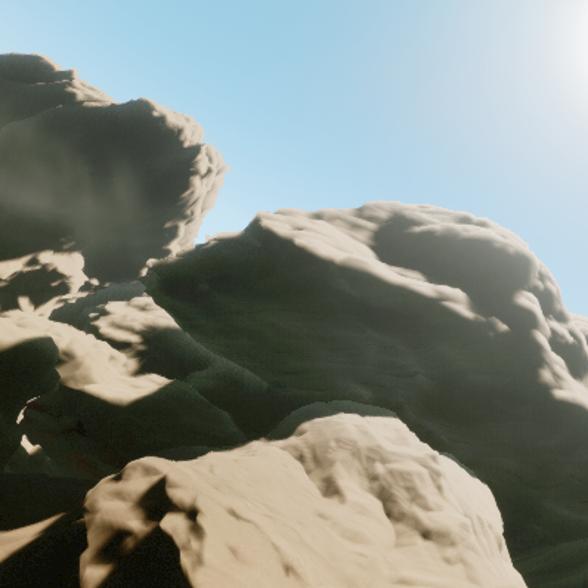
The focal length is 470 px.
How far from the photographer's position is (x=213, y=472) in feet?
37.2

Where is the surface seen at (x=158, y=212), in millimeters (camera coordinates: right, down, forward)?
(-16476, -10180, 56862)

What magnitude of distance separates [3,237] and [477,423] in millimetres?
41561

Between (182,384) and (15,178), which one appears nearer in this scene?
(182,384)

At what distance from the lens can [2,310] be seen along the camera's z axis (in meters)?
43.2

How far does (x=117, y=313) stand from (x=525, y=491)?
38.7 meters

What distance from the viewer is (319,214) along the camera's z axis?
28.1 m

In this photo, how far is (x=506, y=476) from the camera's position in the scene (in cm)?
3179

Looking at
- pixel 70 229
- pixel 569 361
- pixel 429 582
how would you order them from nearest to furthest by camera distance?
pixel 429 582, pixel 569 361, pixel 70 229

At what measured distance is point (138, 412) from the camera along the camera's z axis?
36730mm

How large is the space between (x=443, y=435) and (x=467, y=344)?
26.5ft

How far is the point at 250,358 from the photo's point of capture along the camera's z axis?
94.2 feet

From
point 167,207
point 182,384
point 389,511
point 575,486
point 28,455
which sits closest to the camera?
point 389,511

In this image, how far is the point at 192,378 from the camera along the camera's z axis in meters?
33.7

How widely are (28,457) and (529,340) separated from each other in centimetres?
2895

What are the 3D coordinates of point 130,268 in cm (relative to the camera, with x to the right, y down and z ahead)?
(-2095, -356, 6069)

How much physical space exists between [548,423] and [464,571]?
20.1 metres

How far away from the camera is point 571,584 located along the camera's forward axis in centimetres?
2534

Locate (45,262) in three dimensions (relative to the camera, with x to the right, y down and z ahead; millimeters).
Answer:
(-23737, -3203, 45031)

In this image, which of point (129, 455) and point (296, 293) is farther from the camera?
point (129, 455)

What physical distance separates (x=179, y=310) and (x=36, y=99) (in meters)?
44.4

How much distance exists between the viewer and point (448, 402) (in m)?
27.4

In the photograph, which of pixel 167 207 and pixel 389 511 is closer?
pixel 389 511
